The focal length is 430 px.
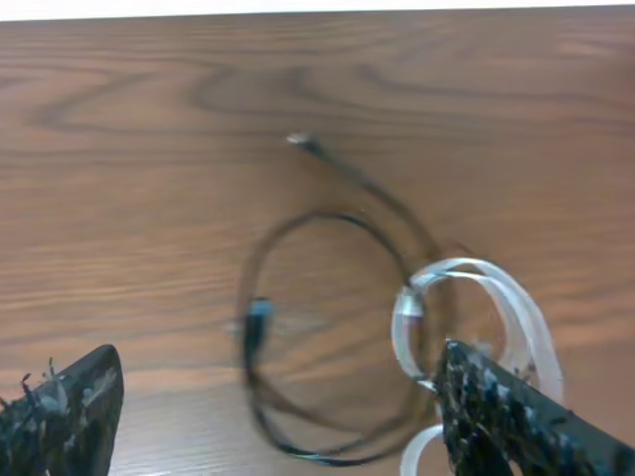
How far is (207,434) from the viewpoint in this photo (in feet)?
1.061

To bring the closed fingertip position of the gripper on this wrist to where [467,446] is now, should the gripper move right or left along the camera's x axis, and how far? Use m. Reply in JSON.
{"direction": "right", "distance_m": 0.040}

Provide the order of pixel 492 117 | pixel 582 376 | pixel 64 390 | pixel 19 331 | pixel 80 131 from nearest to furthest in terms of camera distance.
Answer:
pixel 64 390 < pixel 19 331 < pixel 80 131 < pixel 582 376 < pixel 492 117

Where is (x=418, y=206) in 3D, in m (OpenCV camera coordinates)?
(0.091, -0.028, 0.402)

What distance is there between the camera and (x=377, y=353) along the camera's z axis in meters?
0.363

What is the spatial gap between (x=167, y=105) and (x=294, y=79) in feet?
0.402

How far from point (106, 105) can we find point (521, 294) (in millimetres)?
409

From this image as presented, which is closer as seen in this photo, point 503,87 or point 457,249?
point 457,249

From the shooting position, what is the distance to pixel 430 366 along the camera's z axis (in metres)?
0.368

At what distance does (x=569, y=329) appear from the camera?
1.308 ft

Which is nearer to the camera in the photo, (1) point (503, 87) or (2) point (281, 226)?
(2) point (281, 226)

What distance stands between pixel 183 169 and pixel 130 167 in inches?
1.82

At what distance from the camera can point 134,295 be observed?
33.7cm

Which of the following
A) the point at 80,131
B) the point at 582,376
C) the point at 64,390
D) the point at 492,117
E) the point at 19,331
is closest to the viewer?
the point at 64,390

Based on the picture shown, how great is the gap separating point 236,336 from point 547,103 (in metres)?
0.384

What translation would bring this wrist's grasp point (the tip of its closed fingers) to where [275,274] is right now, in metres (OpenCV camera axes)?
(-0.026, -0.004, 0.269)

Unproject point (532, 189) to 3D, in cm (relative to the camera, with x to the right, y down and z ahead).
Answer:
(20.2, -4.6, 42.8)

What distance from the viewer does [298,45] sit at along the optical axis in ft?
1.381

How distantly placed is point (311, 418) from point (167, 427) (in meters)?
0.112

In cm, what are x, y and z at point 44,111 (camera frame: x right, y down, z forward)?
(-24.5, -11.3, 35.9)

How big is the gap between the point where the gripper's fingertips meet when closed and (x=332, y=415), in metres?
0.272

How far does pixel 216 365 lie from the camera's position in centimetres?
33.7

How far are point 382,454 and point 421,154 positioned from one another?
264 millimetres

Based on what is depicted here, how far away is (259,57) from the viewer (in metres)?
0.410

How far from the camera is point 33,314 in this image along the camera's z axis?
31.9 centimetres

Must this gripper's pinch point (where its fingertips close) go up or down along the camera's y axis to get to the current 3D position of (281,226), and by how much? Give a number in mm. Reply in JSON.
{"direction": "up", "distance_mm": 44}

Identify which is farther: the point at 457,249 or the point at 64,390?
the point at 457,249
